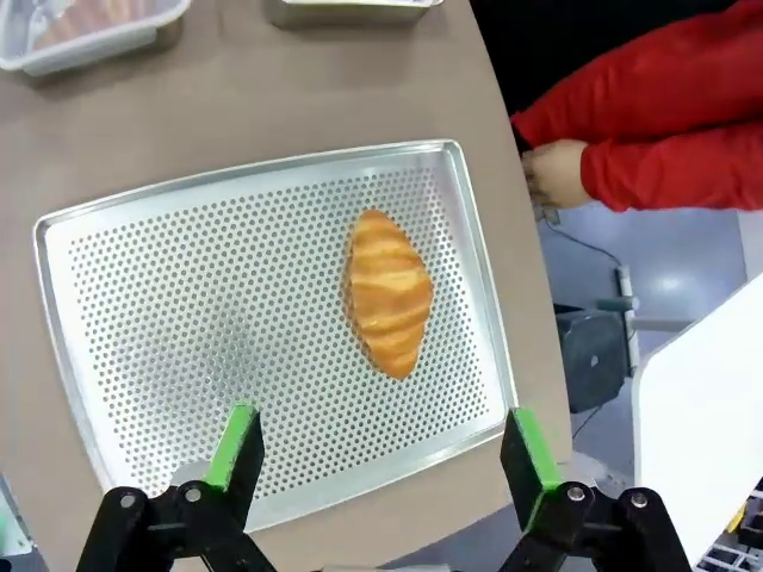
Question: Which is narrower when measured in real life, the perforated tray at column 192, row 291 or the bread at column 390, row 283?
Answer: bread

Question: Which way must the bread move to reach the perforated tray at column 192, row 291, left or right?
Answer: left

